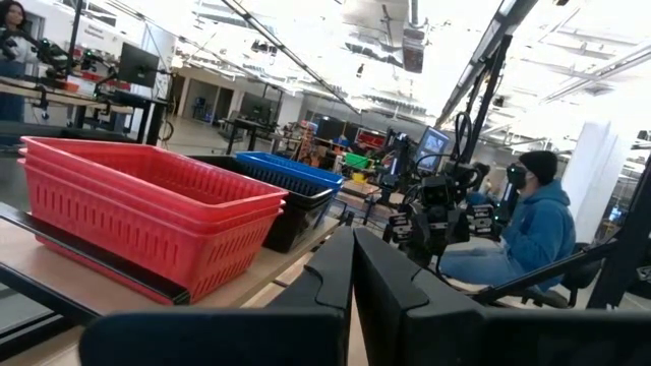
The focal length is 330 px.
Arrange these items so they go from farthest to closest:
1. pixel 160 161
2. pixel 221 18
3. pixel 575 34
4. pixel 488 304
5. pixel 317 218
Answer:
pixel 221 18
pixel 575 34
pixel 488 304
pixel 317 218
pixel 160 161

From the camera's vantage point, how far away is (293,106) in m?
4.208

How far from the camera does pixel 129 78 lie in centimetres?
235.6

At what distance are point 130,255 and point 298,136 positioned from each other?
11.963 feet

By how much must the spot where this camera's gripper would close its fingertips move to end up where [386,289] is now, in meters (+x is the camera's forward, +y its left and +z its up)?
(-0.041, -0.002, -0.003)

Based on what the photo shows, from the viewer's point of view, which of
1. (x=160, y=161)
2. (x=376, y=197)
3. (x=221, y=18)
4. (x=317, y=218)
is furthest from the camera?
(x=221, y=18)

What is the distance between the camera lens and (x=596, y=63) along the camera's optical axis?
3319 millimetres

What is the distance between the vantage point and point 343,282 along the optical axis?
68 millimetres

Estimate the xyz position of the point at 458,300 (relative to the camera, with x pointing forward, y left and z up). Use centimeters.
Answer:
(6.1, -2.4, -2.1)

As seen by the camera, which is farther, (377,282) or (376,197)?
(376,197)

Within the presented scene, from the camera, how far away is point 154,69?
2.538m

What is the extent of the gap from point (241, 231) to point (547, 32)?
12.748ft

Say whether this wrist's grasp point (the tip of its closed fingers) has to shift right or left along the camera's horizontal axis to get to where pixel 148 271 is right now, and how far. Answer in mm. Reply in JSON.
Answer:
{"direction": "left", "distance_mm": 105}

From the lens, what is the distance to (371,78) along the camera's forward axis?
12.959ft

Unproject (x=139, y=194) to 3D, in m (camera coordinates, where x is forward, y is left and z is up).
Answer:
(0.188, 0.108, -0.005)

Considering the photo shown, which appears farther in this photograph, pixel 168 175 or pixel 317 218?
pixel 317 218

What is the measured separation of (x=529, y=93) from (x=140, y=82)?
3993 mm

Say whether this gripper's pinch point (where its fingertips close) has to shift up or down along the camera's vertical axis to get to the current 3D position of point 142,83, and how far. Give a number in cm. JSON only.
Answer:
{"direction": "up", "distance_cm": 79.5}

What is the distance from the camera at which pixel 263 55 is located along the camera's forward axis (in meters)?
3.941

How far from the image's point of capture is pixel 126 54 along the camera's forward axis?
7.570 ft

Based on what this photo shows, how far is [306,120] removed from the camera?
4.229 meters

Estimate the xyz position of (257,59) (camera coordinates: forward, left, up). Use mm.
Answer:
(3964, 844, 1530)

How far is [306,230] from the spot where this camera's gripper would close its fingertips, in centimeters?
29.1

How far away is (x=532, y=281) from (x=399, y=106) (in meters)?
3.606

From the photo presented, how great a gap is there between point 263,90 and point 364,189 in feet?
7.988

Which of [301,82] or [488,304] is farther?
[301,82]

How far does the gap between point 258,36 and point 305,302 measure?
14.045 feet
